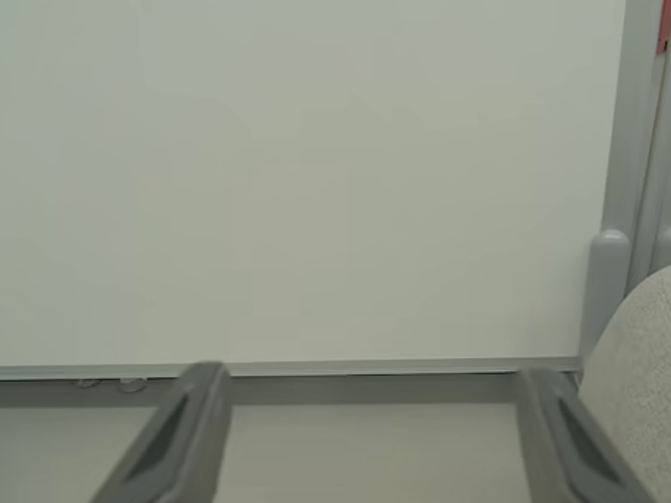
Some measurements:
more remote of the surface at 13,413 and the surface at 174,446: surface at 13,413
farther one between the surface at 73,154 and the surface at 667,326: surface at 73,154
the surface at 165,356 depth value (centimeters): 87
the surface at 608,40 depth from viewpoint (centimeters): 67
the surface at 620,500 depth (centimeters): 8
